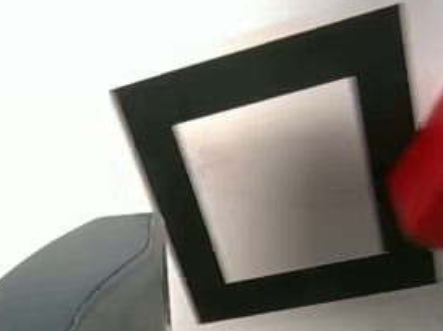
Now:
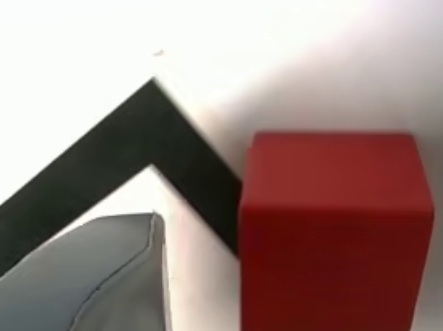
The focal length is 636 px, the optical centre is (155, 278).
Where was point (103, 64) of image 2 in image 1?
out of view
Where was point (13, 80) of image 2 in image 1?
out of view
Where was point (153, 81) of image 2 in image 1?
[397, 7]
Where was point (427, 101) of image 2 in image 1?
out of view
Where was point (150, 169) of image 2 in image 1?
[347, 81]
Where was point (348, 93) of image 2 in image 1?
out of view
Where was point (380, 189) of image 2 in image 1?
out of view
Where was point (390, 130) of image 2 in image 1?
out of view
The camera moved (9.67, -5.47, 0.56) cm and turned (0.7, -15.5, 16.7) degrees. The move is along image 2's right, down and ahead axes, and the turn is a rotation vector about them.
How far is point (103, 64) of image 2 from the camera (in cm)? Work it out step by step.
In image 1: out of view, so can't triangulate
Depth by eye ~ 16.5 cm
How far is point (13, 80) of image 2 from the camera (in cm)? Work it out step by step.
In image 1: out of view, so can't triangulate
Depth by eye ~ 17.3 cm
